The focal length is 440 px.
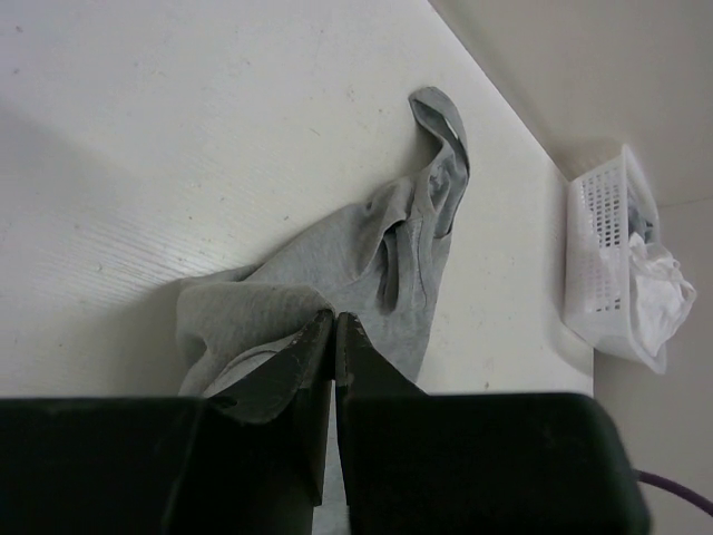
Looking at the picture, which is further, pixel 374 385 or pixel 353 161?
pixel 353 161

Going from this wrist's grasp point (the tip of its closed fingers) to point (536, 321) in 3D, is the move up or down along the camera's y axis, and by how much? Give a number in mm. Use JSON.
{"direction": "down", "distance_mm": 54}

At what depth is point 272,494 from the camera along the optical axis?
5.8 centimetres

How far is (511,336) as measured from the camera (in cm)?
58.1

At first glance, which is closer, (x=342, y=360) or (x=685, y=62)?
(x=342, y=360)

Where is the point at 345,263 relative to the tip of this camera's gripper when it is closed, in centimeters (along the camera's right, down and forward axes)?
(0.3, -2.5, 21.4)

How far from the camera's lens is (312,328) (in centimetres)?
12.4

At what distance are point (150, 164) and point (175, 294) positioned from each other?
84 mm

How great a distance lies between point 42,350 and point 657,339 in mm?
876

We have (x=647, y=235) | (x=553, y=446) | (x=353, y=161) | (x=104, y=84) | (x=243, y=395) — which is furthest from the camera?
(x=647, y=235)

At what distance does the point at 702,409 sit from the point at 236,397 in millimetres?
890

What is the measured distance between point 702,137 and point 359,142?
2.041ft

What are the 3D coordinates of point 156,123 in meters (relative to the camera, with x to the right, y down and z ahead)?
(-0.124, -0.098, 0.280)

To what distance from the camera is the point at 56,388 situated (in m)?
0.227

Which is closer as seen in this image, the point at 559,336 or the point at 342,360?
the point at 342,360

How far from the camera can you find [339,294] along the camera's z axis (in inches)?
14.08

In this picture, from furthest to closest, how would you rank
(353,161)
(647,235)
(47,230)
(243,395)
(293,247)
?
(647,235)
(353,161)
(293,247)
(47,230)
(243,395)

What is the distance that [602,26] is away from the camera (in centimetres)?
54.9

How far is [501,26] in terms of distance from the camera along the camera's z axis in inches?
22.74

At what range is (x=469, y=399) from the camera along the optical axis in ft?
0.110

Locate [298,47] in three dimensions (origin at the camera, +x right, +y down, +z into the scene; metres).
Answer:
(-0.043, -0.195, 0.371)

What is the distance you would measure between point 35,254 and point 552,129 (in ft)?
2.489

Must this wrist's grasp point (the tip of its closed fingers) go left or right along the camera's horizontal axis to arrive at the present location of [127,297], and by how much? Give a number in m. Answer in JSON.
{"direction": "left", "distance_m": 0.126}

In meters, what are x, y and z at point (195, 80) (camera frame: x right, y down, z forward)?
(-0.107, -0.135, 0.302)

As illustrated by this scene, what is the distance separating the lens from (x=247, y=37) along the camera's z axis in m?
0.337

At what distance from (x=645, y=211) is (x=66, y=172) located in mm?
936

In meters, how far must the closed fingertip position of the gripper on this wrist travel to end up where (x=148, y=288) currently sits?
0.165
